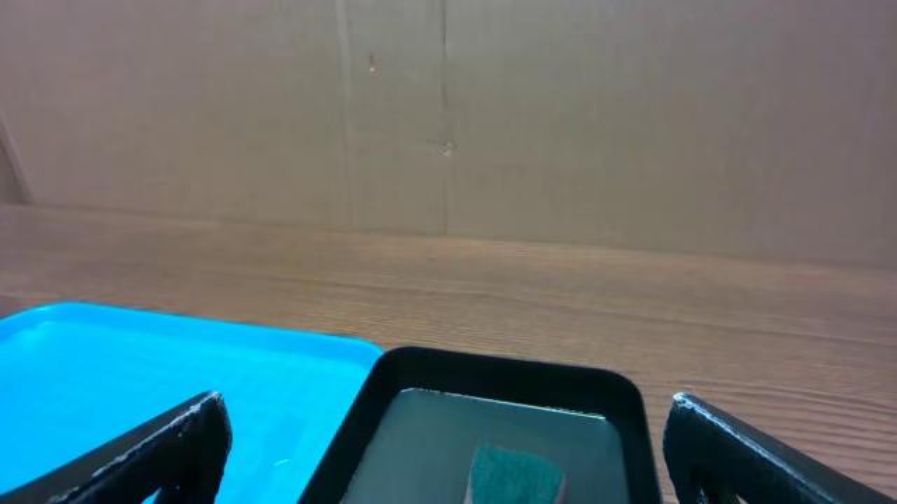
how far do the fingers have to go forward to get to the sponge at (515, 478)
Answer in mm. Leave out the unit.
107
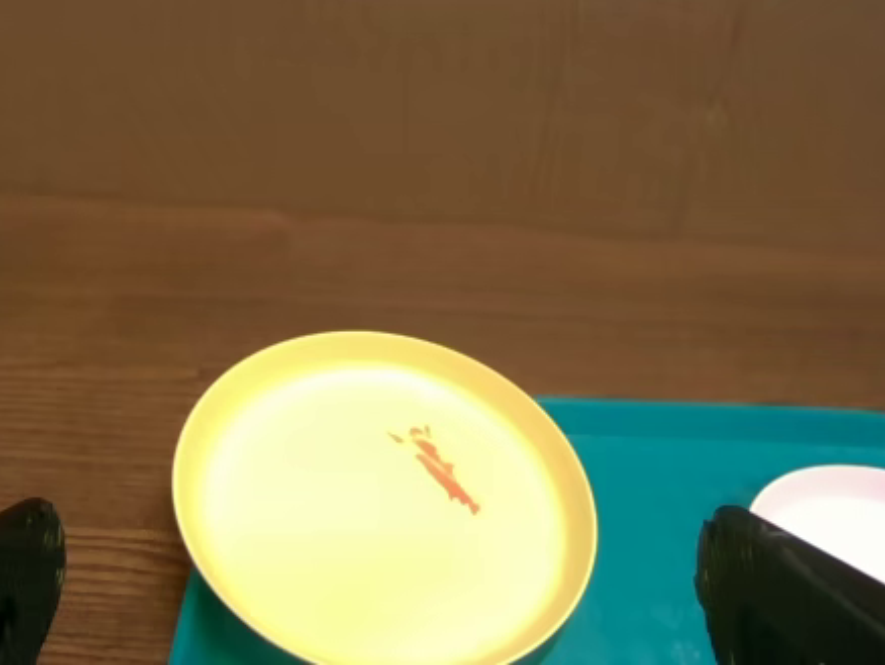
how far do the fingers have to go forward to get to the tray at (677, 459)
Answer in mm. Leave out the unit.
214
